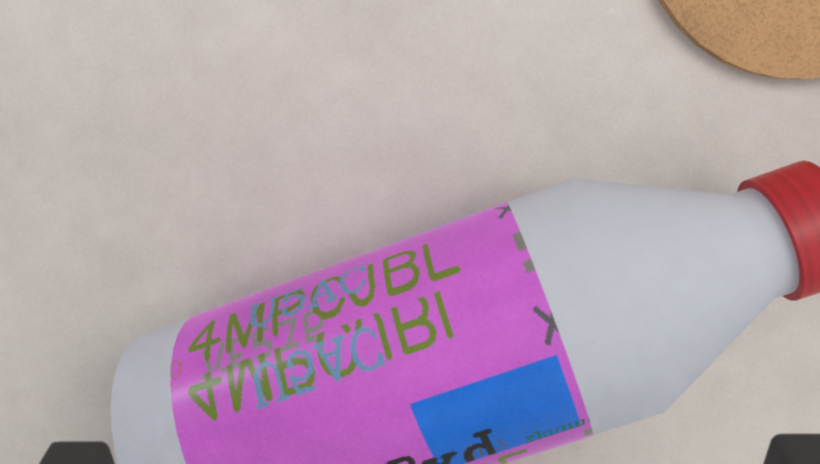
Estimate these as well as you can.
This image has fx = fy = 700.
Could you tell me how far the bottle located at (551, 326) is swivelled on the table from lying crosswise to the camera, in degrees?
21 degrees
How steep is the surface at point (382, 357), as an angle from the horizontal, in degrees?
28 degrees
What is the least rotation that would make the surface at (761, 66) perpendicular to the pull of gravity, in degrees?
0 degrees
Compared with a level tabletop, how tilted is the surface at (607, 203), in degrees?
64 degrees
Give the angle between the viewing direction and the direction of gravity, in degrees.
12 degrees
